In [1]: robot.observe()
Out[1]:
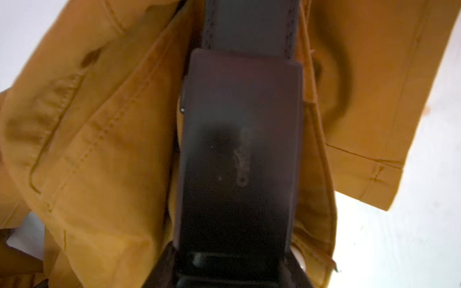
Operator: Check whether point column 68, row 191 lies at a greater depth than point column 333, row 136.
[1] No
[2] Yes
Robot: 1
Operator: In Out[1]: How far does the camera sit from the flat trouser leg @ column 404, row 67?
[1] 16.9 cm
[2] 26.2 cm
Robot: 1
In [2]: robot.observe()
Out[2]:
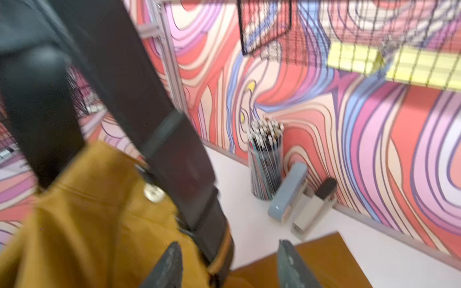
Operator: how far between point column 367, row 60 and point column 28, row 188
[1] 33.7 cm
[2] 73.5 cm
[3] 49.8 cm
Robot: 2
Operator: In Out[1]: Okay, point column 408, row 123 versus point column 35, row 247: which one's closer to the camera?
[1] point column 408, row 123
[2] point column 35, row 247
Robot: 1
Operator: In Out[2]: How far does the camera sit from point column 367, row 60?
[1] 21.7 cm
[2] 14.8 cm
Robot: 1
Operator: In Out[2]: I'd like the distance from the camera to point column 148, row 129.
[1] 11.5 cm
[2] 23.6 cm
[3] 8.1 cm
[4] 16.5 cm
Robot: 1
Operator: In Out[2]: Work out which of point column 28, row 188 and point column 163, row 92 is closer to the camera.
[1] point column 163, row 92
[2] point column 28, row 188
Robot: 1
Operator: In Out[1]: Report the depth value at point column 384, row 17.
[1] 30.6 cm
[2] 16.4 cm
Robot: 2
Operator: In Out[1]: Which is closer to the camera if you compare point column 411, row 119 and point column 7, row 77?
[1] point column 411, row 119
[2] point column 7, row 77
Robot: 1
